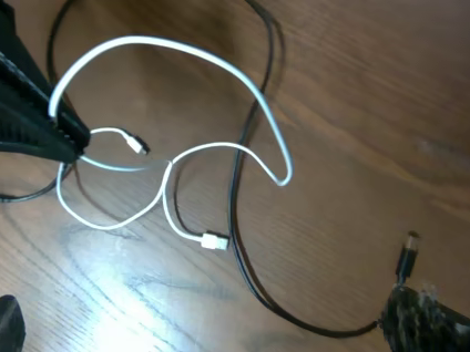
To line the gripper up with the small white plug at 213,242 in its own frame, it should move 2 cm to the right and 13 cm down.
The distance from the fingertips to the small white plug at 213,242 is 28 cm.
